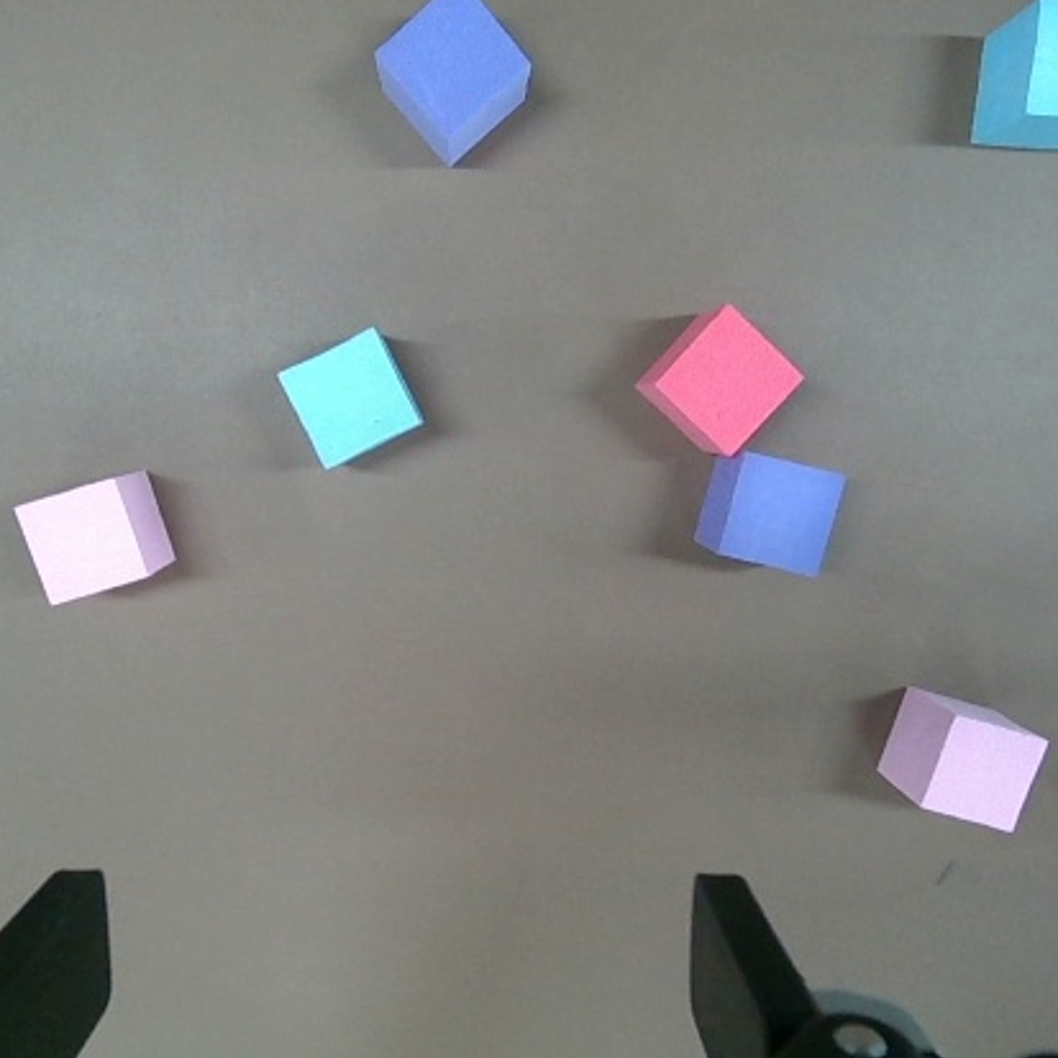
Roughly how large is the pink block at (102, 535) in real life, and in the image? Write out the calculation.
Actual span ≈ 7.5 cm
Edges: (32, 557), (159, 518)
Span in the image = √((159 − 32)² + (557 − 518)²) = 133 px
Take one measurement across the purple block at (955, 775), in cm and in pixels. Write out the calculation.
Actual span ≈ 6.5 cm
Edges: (942, 812), (980, 708)
Span in the image = √((980 − 942)² + (812 − 708)²) = 111 px
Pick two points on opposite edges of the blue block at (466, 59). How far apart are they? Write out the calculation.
Actual span ≈ 6.7 cm
Edges: (404, 114), (501, 29)
Span in the image = √((501 − 404)² + (114 − 29)²) = 129 px
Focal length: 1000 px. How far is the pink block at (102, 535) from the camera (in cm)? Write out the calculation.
Depth = focal length × actual span ÷ span in the image = 1000 × 7.5 ÷ 133 = 56.4 cm
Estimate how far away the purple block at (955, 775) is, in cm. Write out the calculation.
Depth = focal length × actual span ÷ span in the image = 1000 × 6.5 ÷ 111 = 58.6 cm
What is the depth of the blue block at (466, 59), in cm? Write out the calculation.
Depth = focal length × actual span ÷ span in the image = 1000 × 6.7 ÷ 129 = 51.9 cm
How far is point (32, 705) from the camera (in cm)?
63.8
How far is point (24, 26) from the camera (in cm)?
57.9
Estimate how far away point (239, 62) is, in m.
0.583
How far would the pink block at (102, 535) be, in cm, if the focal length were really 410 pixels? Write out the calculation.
Depth = focal length × actual span ÷ span in the image = 410 × 7.5 ÷ 133 = 23.1 cm
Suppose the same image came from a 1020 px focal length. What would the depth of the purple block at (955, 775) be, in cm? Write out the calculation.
Depth = focal length × actual span ÷ span in the image = 1020 × 6.5 ÷ 111 = 59.7 cm
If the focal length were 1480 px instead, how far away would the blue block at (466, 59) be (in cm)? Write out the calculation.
Depth = focal length × actual span ÷ span in the image = 1480 × 6.7 ÷ 129 = 76.9 cm
